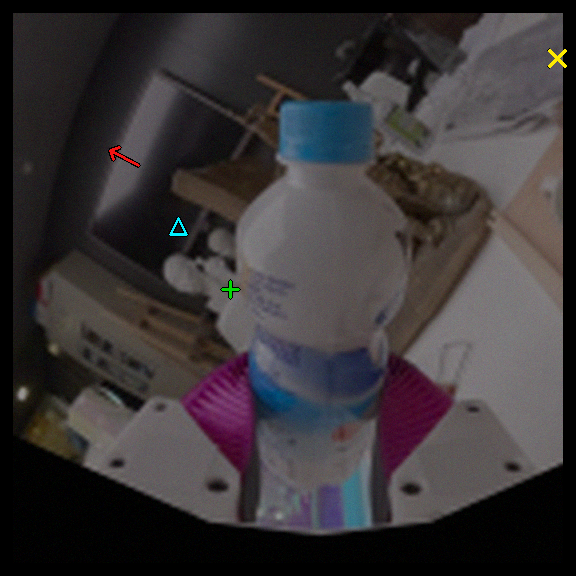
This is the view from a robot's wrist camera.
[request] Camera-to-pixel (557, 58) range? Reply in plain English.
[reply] Approximately 0.31 meters.
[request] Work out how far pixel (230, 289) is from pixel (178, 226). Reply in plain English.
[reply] I'd say 0.66 meters.
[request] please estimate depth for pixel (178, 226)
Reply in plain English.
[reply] Close to 2.60 meters.
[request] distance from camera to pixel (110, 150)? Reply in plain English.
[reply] About 2.41 meters.
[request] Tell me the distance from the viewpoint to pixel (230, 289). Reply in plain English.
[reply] 2.50 meters or so.
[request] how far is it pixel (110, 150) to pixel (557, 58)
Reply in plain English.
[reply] The distance is about 2.91 meters.
